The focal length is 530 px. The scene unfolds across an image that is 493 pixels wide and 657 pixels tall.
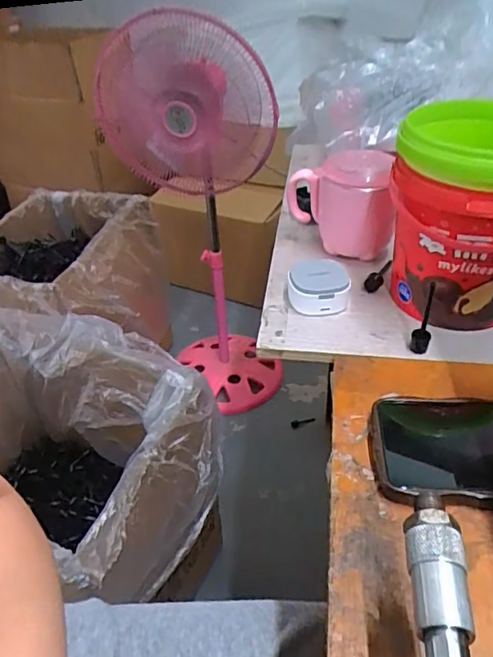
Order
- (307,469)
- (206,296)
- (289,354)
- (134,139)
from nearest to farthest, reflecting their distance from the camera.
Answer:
(289,354) → (134,139) → (307,469) → (206,296)

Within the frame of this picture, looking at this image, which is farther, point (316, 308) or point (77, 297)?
point (77, 297)

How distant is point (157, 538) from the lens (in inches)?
24.07

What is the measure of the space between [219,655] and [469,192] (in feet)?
1.265

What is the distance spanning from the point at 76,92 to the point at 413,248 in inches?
59.06

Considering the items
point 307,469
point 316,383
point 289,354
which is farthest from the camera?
point 316,383

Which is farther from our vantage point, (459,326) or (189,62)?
(189,62)

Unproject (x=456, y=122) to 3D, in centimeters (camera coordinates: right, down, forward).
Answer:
(17.6, -17.2, 44.5)

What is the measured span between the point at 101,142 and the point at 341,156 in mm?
1303

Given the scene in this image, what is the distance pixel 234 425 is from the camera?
1344mm

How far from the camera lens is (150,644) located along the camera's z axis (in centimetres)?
39.5

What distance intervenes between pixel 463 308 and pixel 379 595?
245 mm

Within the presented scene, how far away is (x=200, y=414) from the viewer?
2.382 feet

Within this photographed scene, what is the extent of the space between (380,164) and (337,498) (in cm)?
31.0

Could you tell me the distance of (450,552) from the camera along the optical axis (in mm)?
218

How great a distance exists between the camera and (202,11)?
871 millimetres

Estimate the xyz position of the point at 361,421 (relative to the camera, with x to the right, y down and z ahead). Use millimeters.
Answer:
(80, 65, 369)

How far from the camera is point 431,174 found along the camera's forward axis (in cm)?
38.5

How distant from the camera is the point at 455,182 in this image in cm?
37.1

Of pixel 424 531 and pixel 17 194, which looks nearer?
pixel 424 531

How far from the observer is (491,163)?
0.354 m

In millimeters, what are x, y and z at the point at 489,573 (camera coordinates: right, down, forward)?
(131, 132, 286)

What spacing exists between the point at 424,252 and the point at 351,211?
0.123 metres
